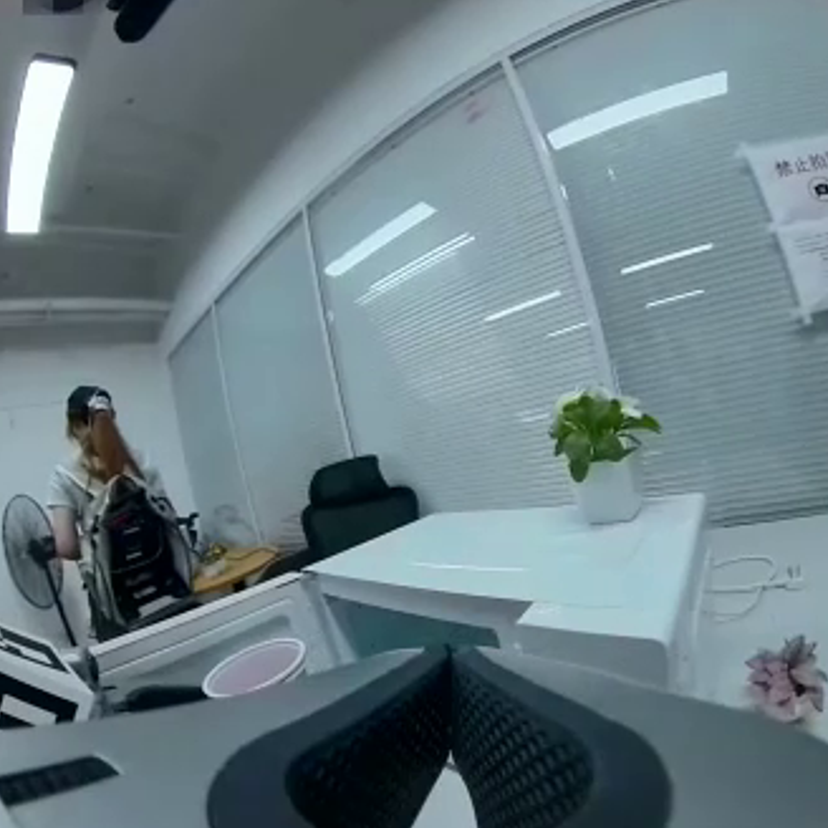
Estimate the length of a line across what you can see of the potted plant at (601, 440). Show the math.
True size: about 12.4 cm
Endpoints: (583, 513), (613, 398)
Size in pixels = sqrt((613 - 583)^2 + (513 - 398)^2) = 119 px
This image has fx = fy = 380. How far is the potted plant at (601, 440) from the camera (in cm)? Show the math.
Distance from the camera = focal length * true size / size in pixels = 380 * 12.4 / 119 = 39.6 cm
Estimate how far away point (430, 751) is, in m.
0.08
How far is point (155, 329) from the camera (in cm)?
284.7
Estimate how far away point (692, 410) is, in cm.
94.9
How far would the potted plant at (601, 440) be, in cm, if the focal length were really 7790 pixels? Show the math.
Distance from the camera = focal length * true size / size in pixels = 7790 * 12.4 / 119 = 811.7 cm
